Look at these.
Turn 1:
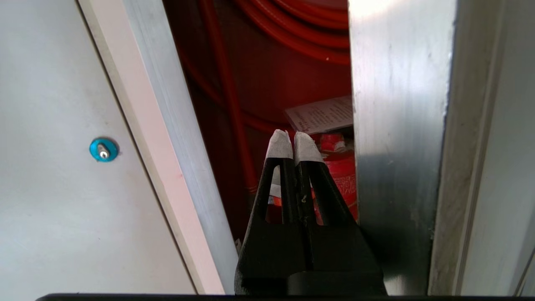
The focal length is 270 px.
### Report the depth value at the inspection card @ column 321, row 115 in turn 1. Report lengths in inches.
17

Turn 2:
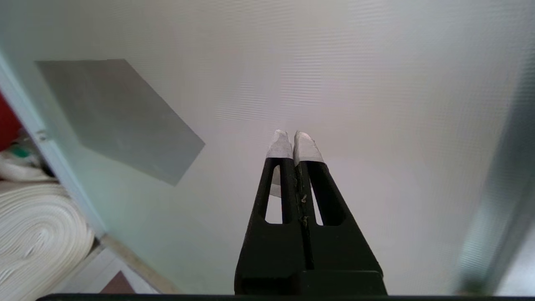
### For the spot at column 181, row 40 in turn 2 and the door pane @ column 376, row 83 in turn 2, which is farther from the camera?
spot at column 181, row 40 in turn 2

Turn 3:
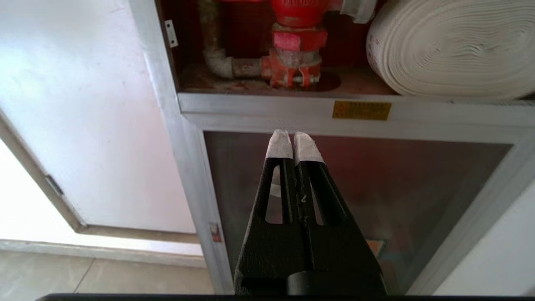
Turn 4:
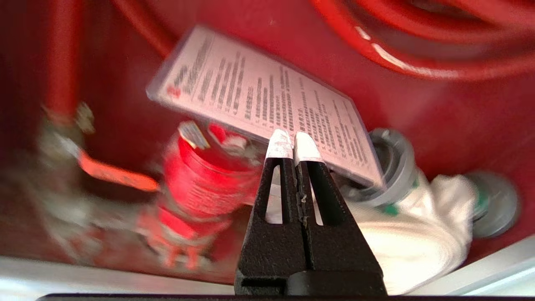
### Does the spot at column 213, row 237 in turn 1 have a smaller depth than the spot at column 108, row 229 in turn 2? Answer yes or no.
yes

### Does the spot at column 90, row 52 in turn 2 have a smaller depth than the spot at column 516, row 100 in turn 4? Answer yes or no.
yes

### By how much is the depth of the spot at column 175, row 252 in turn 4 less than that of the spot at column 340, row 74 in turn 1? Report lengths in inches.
7

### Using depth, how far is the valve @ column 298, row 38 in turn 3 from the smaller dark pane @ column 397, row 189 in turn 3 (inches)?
14

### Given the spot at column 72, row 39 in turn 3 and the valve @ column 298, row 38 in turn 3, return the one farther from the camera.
spot at column 72, row 39 in turn 3

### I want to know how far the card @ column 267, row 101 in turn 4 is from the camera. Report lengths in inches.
9

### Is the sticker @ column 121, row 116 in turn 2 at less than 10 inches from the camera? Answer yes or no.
no

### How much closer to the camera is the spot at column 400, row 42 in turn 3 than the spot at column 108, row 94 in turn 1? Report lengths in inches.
3

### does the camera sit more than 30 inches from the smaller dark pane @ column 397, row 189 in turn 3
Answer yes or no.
no

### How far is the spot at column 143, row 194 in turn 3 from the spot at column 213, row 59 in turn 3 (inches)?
28

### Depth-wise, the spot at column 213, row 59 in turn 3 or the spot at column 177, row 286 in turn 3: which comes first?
spot at column 213, row 59 in turn 3

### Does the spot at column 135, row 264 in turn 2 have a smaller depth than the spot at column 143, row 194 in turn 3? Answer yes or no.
yes

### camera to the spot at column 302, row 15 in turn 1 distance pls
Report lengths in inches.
16

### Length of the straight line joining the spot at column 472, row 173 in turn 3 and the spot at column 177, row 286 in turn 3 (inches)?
46

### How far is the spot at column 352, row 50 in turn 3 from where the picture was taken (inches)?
22

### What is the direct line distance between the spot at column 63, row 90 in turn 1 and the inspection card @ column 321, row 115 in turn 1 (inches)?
18

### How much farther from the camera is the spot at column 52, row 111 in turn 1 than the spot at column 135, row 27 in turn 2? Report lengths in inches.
9

